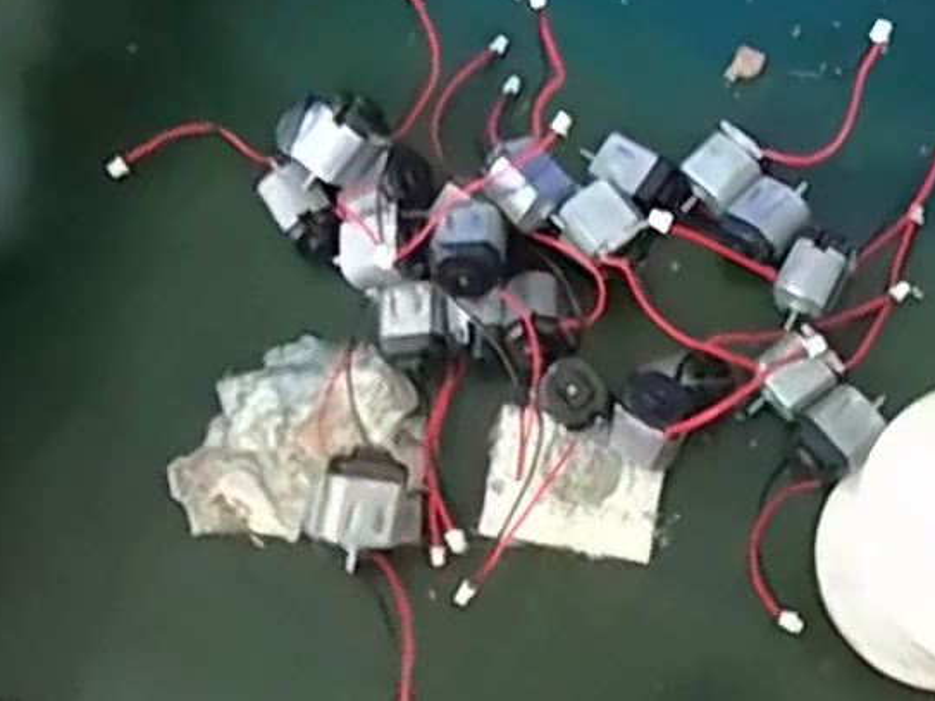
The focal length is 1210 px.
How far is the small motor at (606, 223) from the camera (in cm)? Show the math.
Endpoints: (572, 194), (626, 248)
Real size ≈ 2.0 cm
Size in the image = √((626 - 572)² + (248 - 194)²) = 76 px
Depth = focal length · real size / size in the image = 1210 · 2.0 / 76 = 31.8 cm
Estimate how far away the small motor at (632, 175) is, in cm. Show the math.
Endpoints: (598, 148), (682, 201)
Real size ≈ 2.9 cm
Size in the image = √((682 - 598)² + (201 - 148)²) = 99 px
Depth = focal length · real size / size in the image = 1210 · 2.9 / 99 = 35.4 cm
